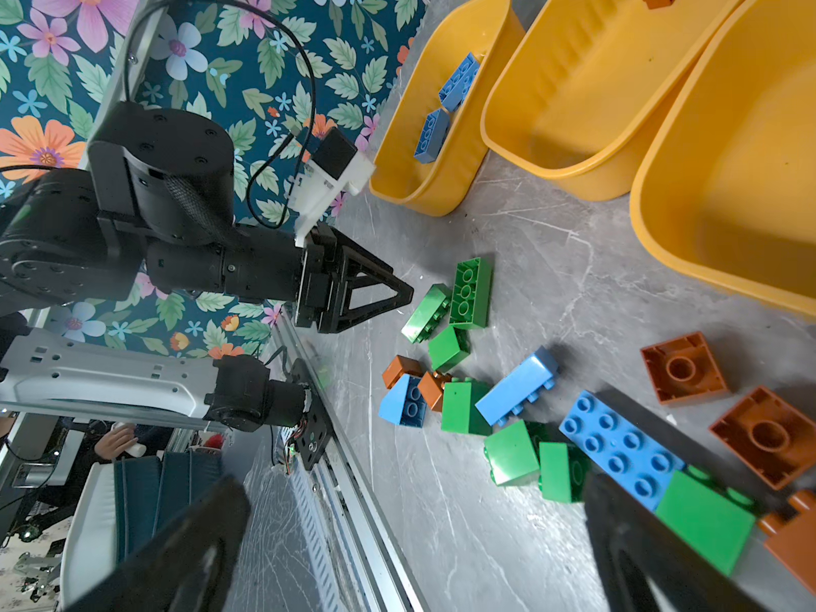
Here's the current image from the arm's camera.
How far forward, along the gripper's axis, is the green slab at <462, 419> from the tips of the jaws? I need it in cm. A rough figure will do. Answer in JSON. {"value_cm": 15}
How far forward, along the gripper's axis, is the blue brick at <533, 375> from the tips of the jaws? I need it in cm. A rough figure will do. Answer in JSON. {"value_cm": 13}
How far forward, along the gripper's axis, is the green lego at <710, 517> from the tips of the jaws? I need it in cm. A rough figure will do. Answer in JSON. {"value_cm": 4}
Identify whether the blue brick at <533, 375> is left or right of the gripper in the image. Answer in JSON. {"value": "right"}
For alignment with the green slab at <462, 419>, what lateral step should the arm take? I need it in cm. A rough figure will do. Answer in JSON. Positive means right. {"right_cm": 5}
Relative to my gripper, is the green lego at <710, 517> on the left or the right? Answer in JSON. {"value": "right"}
